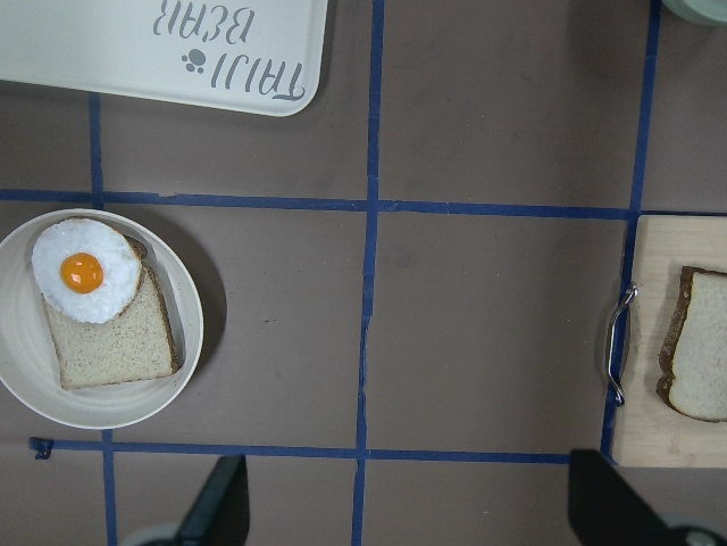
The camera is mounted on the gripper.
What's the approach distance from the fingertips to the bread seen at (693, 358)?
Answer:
311 mm
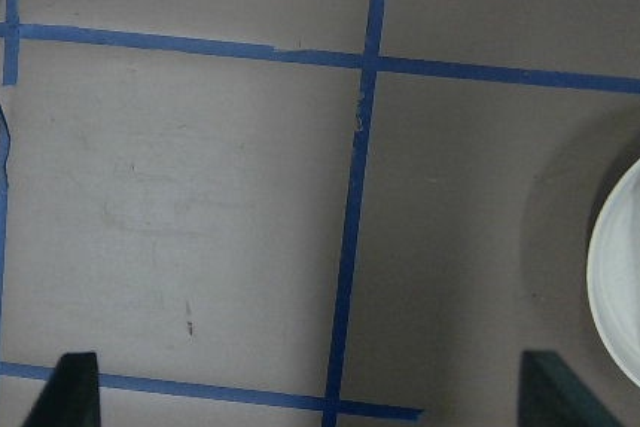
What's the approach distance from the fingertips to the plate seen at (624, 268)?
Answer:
289 mm
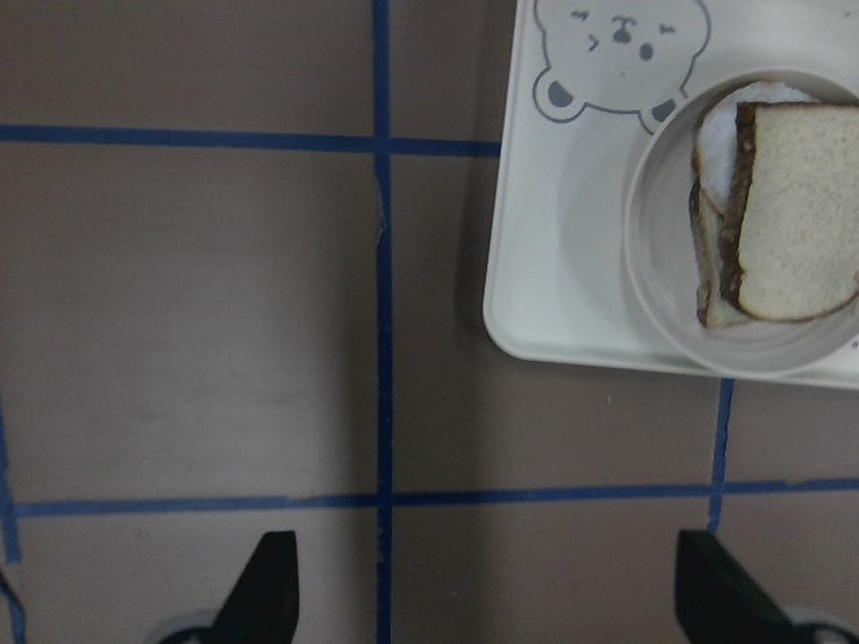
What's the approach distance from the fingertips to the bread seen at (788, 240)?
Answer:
230 mm
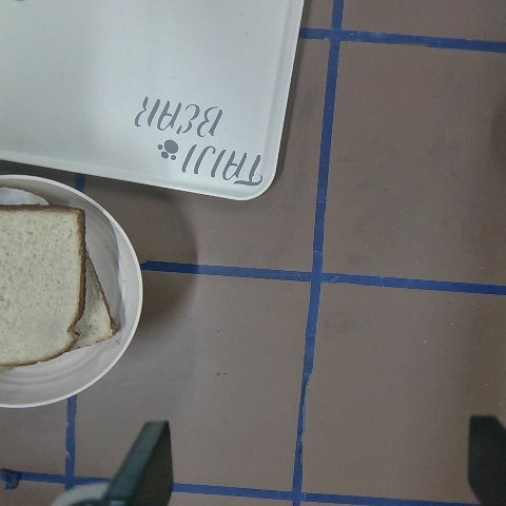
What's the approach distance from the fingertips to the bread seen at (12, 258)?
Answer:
264 mm
